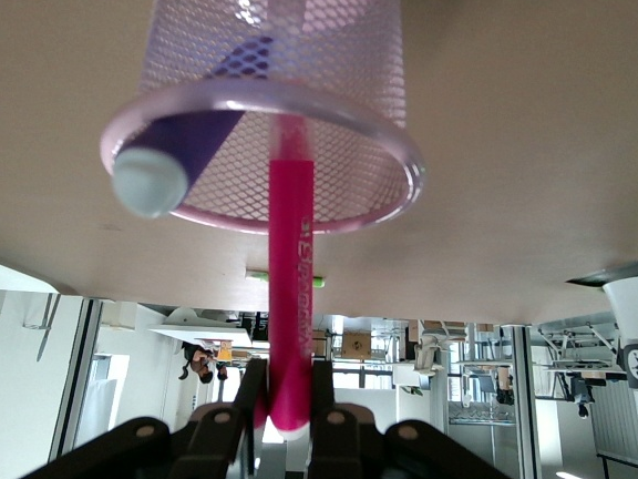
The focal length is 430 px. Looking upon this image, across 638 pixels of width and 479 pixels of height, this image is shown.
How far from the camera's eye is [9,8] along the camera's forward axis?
0.188 metres

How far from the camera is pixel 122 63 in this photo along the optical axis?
219 millimetres

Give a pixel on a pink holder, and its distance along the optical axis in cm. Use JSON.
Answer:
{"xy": [391, 141], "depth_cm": 9.9}

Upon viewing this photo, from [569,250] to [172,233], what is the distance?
18.53 inches

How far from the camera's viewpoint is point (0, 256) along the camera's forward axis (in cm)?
69.2

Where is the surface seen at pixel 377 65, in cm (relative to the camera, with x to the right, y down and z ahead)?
(1.4, -4.3, 10.5)

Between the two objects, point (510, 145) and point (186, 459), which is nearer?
point (186, 459)

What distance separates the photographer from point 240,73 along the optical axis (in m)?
0.085

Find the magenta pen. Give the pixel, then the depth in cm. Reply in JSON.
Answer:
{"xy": [290, 285], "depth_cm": 13.5}

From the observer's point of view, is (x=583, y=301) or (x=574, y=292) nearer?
(x=574, y=292)

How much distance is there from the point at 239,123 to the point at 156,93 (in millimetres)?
40

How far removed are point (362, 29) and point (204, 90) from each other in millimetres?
45

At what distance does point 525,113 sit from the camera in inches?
9.66

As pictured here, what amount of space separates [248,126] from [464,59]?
0.436ft

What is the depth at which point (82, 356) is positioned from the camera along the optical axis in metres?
1.365

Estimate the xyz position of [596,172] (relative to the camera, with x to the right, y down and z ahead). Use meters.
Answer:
(0.203, -0.049, 0.309)

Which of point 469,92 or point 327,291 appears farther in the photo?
point 327,291

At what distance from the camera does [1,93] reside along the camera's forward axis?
25.3cm

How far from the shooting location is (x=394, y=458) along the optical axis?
107 millimetres

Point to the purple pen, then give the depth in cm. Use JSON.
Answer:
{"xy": [184, 141], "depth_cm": 8.8}
